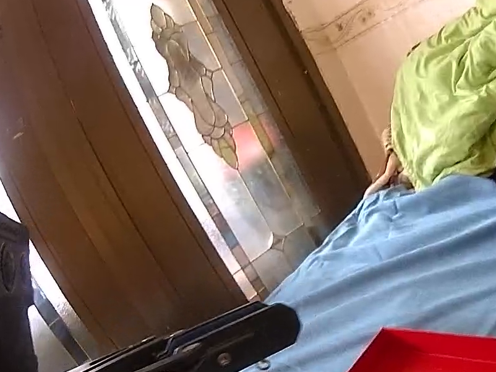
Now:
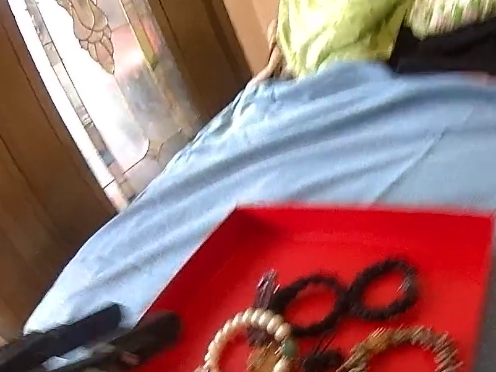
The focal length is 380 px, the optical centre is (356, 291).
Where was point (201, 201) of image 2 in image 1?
[344, 312]
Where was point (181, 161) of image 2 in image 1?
[315, 265]
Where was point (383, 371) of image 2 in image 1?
out of view
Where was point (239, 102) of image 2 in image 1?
[362, 208]
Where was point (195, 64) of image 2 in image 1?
[313, 161]
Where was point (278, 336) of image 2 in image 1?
out of view
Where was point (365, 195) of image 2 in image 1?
[486, 318]
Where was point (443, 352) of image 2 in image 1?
out of view
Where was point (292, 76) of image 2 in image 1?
[410, 184]
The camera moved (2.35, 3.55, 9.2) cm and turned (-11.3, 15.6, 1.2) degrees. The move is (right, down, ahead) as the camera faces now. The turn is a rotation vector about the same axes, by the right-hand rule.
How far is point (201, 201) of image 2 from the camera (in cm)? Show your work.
In image 1: (344, 312)
Lens distortion: too large to triangulate
Estimated depth ~ 43.1 cm
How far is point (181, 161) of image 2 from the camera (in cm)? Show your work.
In image 1: (315, 265)
Lens distortion: too large to triangulate
Estimated depth ~ 57.6 cm
